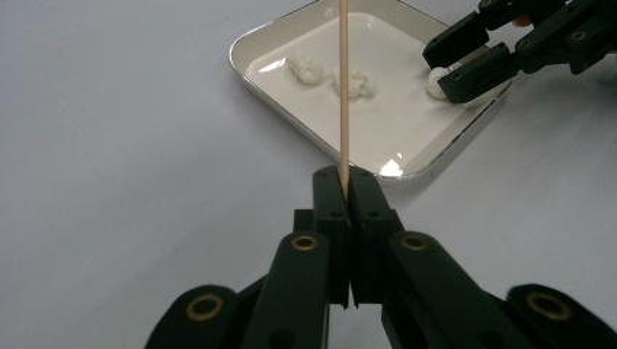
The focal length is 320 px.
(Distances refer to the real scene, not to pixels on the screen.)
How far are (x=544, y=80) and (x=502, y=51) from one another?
0.296ft

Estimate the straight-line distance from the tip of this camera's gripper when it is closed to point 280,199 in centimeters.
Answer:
6.0

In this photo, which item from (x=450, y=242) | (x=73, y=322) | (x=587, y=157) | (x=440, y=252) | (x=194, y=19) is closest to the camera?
(x=440, y=252)

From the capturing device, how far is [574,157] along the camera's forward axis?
0.195 m

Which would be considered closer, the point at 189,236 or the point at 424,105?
the point at 189,236

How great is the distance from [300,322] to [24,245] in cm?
16.5

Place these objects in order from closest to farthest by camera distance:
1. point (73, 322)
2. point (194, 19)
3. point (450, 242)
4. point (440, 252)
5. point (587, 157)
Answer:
point (440, 252), point (73, 322), point (450, 242), point (587, 157), point (194, 19)

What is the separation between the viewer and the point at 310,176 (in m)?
0.177

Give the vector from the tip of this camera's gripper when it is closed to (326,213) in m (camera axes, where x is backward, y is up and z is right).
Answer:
(0.033, -0.002, -0.005)

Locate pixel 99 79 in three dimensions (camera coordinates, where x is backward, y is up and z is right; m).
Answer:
(-0.211, 0.065, -0.141)

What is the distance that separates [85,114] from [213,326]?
0.197 meters

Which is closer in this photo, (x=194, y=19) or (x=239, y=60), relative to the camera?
(x=239, y=60)

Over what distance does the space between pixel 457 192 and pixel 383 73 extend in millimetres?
101

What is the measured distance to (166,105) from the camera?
0.661 feet

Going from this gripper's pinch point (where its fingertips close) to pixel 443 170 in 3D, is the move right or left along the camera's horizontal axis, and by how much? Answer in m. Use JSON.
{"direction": "right", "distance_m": 0.069}

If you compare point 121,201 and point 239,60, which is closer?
point 121,201

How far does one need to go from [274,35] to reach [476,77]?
0.455 ft

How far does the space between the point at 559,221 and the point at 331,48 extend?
18.3cm

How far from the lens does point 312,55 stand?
0.702ft

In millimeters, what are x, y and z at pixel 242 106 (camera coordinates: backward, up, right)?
(-204, 44, -43)

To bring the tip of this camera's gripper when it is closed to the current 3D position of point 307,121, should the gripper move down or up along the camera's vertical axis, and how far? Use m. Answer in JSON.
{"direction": "up", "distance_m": 0.041}

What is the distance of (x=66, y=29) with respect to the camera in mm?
239

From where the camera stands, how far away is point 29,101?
19.7 centimetres

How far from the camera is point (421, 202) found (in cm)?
17.2

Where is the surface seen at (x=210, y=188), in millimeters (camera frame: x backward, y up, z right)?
(-169, -7, -53)

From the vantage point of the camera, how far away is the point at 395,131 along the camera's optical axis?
0.196 metres

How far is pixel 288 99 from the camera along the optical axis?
0.677 ft
